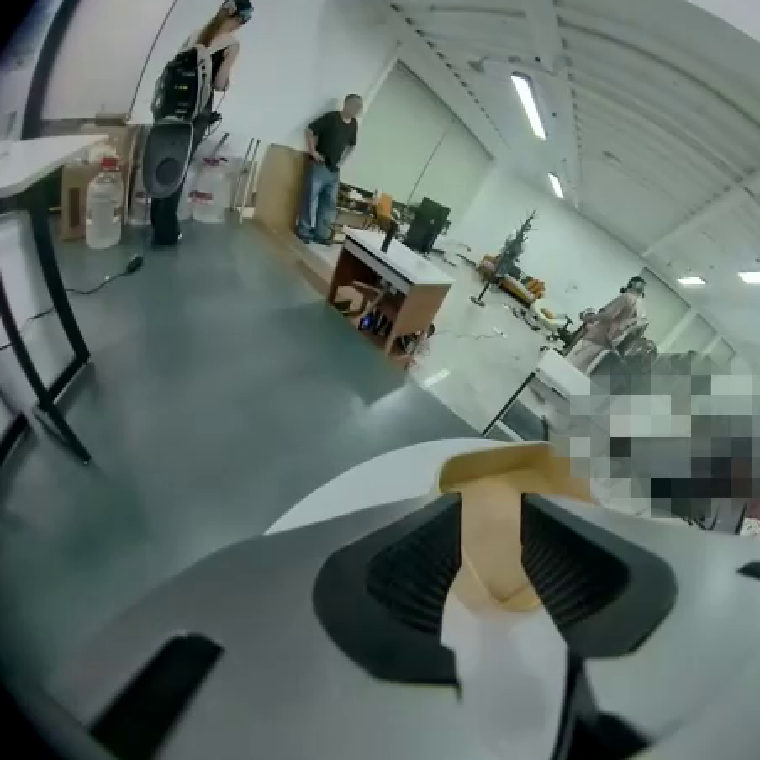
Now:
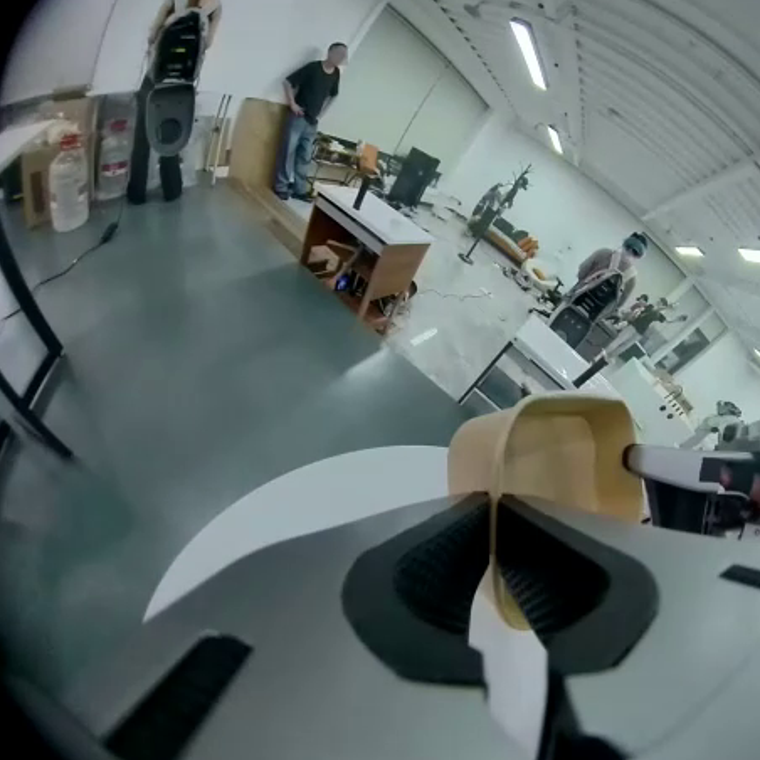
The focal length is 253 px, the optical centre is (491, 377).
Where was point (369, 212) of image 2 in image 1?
[395, 255]
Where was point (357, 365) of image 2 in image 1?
[382, 398]
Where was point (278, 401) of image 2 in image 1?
[307, 428]
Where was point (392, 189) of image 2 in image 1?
[407, 236]
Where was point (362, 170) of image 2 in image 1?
[378, 218]
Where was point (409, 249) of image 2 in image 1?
[433, 290]
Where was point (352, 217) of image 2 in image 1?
[380, 259]
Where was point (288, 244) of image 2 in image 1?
[314, 284]
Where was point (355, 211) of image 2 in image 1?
[383, 253]
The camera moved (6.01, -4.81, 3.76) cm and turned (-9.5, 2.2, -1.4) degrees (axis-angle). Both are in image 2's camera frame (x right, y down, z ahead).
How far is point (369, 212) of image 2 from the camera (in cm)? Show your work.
Match in image 1: (395, 255)
Lens distortion: too large to triangulate
Depth by eye ≈ 105.5 cm
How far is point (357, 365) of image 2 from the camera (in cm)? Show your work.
Match in image 1: (382, 398)
Lens distortion: too large to triangulate
Depth by eye ≈ 105.9 cm
